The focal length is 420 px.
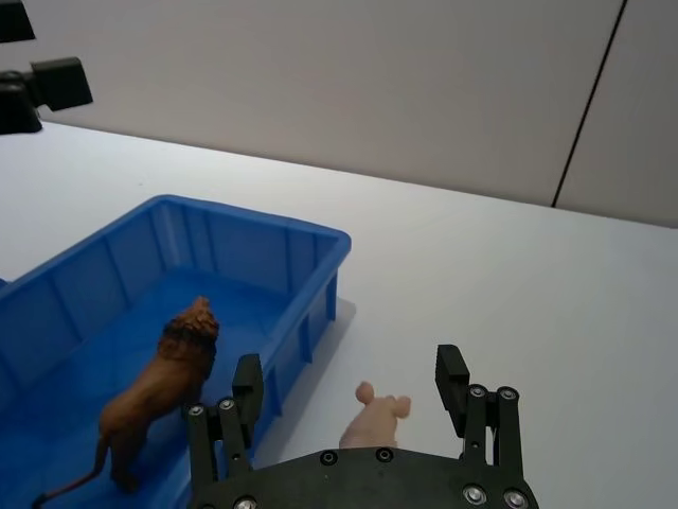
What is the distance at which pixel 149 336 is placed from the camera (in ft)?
1.04

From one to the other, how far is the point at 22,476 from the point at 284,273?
20.6cm

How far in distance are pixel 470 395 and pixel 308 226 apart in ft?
0.65

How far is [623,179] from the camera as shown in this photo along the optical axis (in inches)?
18.48

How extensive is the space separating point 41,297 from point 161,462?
132mm

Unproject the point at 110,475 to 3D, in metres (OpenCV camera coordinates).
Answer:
(-0.115, 0.111, 0.208)

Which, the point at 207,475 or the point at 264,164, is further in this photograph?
the point at 264,164

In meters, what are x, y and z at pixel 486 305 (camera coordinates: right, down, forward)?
(0.129, 0.044, 0.361)

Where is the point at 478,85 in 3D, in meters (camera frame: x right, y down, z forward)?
(0.159, -0.192, 0.470)

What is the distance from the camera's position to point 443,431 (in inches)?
10.37

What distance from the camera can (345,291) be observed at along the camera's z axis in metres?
0.37

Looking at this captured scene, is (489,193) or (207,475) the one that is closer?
(207,475)

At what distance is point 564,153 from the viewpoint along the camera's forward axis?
47.5 centimetres

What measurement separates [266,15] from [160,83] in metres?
0.20

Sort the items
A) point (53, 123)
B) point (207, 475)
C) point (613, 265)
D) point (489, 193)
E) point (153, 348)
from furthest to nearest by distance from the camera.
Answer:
point (53, 123) → point (489, 193) → point (613, 265) → point (153, 348) → point (207, 475)

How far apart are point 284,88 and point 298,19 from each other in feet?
0.28

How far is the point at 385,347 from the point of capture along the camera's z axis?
32.1cm

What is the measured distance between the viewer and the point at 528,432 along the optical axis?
26.3 cm

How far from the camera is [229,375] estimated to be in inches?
11.56

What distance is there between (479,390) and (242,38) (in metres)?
0.53

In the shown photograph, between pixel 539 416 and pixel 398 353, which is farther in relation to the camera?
pixel 398 353

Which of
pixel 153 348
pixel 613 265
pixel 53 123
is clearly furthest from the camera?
pixel 53 123

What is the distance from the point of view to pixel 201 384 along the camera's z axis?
24.4 cm
